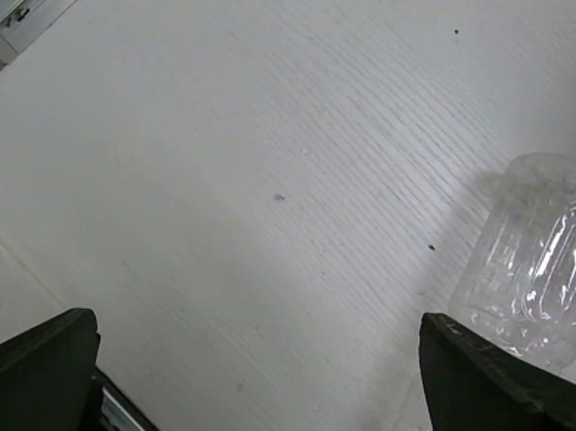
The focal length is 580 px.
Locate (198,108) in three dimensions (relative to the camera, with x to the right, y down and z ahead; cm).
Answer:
(-4.9, -5.8, 32.0)

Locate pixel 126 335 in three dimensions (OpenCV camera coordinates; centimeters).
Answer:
(-8.7, 6.5, 30.7)

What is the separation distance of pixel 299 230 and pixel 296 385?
0.084 metres

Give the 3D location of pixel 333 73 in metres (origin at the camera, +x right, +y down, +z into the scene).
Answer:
(0.025, -0.077, 0.324)

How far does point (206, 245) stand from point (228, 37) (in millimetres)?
115

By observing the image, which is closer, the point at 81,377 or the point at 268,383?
the point at 81,377

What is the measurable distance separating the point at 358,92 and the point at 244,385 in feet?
0.562

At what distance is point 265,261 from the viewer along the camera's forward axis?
313 millimetres

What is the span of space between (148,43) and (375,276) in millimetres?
178

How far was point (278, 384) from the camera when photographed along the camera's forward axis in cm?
30.8

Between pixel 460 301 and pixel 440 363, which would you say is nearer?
pixel 440 363

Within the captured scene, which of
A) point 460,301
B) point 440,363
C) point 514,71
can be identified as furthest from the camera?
point 514,71

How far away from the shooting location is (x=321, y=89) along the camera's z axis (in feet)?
1.059

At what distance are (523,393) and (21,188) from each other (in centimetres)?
29.2

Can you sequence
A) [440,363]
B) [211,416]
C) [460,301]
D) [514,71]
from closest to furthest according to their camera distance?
[440,363], [460,301], [211,416], [514,71]

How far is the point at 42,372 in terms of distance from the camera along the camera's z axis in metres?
0.112

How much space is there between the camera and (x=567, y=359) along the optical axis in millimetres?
268

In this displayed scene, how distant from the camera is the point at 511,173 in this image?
29.1 centimetres

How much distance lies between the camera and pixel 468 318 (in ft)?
0.914

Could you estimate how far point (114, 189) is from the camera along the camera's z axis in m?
0.314

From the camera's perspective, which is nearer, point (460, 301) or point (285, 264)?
point (460, 301)

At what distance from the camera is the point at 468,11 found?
32.9 centimetres

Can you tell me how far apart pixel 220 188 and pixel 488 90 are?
15.6 cm
